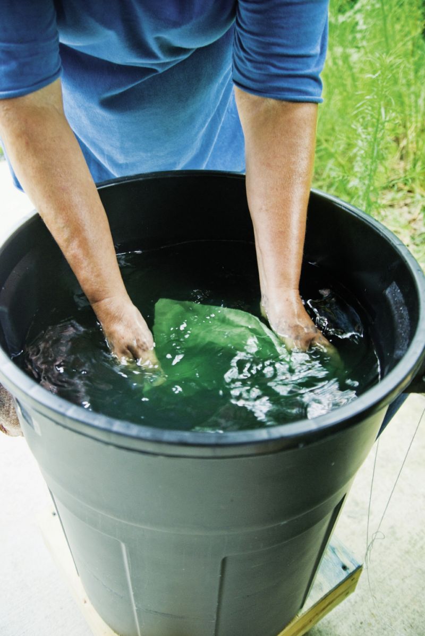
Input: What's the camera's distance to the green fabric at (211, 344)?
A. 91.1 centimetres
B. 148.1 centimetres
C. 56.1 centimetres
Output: A
